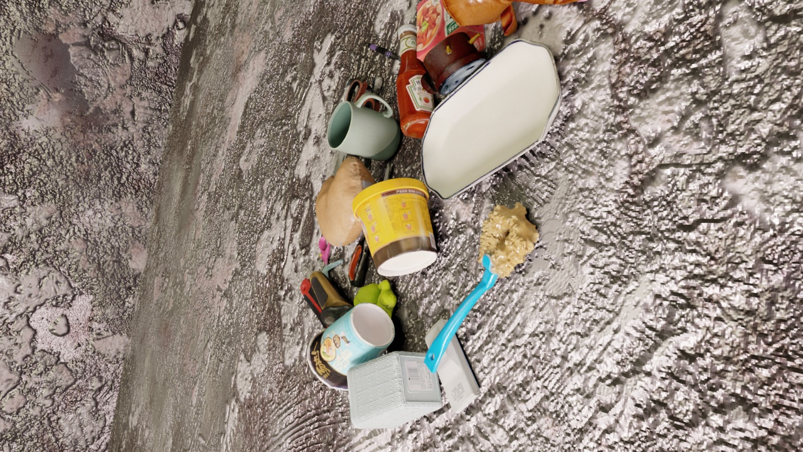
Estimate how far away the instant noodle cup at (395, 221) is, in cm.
86.5
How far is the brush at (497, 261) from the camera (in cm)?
74.5
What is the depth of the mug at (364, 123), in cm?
99.1
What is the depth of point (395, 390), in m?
0.778
